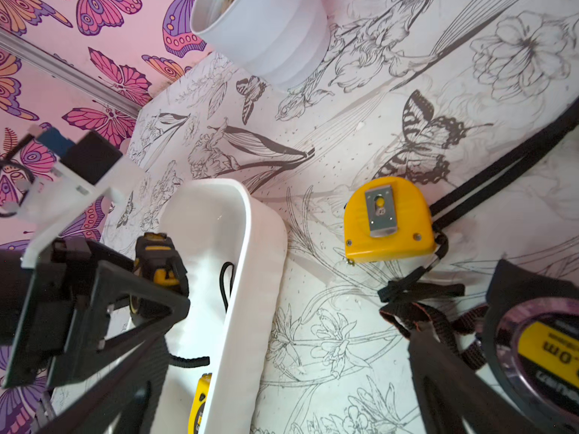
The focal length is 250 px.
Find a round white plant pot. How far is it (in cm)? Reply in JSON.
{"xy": [270, 32], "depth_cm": 23.8}
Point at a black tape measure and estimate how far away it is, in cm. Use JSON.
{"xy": [569, 345], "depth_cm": 10.0}
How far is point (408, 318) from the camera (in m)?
0.153
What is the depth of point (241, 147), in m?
0.356
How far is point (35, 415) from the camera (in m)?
0.583
